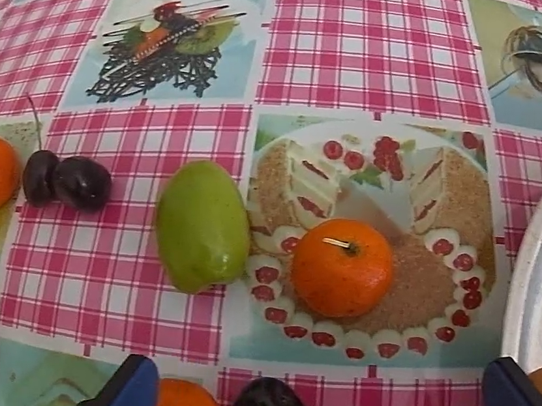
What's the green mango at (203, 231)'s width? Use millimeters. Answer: 35mm
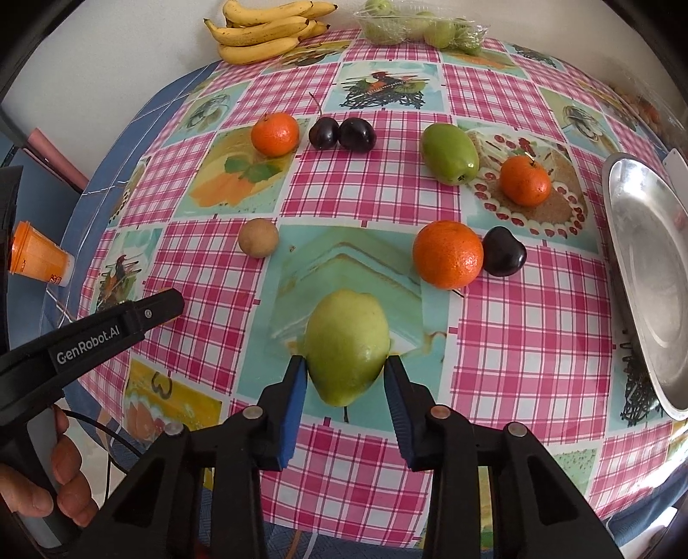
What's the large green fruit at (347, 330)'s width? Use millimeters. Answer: 37mm
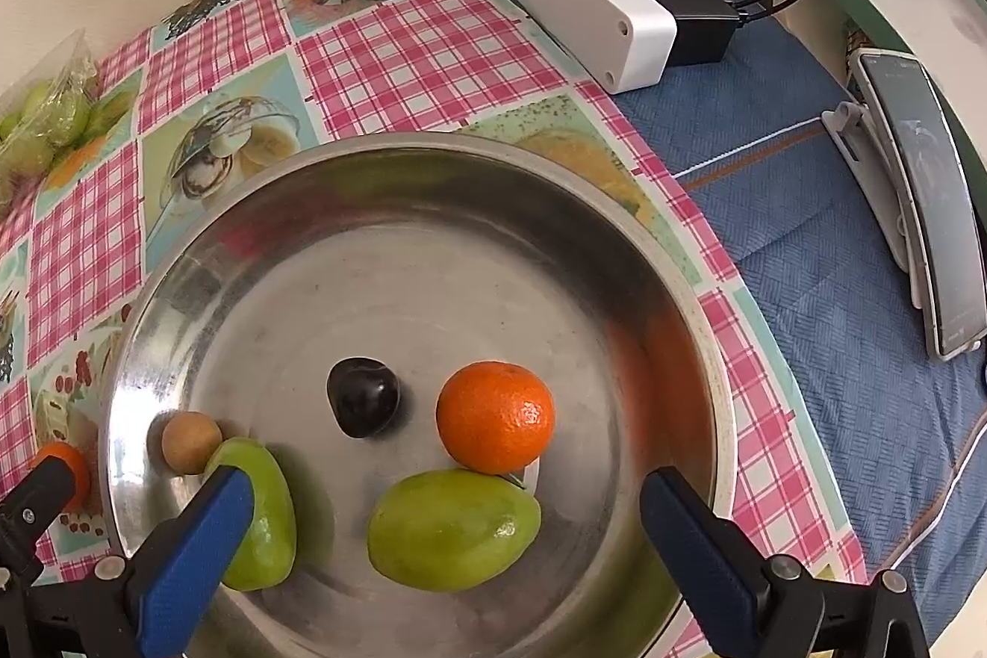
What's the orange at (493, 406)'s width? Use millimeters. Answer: 36mm
